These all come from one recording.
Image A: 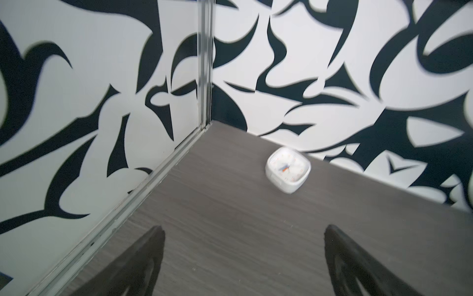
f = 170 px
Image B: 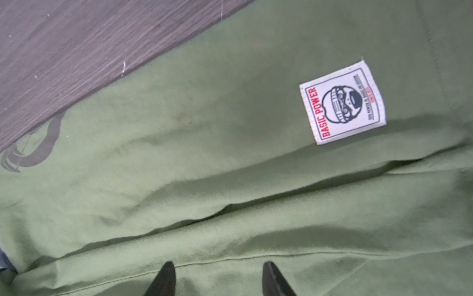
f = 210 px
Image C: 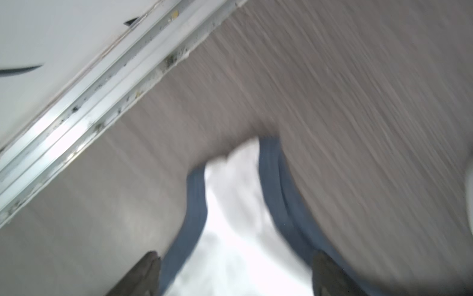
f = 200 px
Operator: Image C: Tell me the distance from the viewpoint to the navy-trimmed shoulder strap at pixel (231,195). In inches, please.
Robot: Roughly 6.4 inches from the viewpoint.
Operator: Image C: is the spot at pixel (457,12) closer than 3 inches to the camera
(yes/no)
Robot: no
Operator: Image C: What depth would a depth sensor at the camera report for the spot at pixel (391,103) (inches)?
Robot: Its depth is about 6.3 inches.
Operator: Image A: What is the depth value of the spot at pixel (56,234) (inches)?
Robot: About 10.2 inches.
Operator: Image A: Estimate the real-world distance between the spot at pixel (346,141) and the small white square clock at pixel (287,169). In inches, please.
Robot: Roughly 8.7 inches.
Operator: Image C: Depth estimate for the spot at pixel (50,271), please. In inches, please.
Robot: Approximately 6.5 inches.
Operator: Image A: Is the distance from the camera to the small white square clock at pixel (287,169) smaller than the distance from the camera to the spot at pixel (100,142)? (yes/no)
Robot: no
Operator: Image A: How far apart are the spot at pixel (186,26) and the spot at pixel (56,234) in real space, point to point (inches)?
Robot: ~17.1 inches
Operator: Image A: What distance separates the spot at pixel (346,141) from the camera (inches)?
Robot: The spot at pixel (346,141) sits about 18.9 inches away.
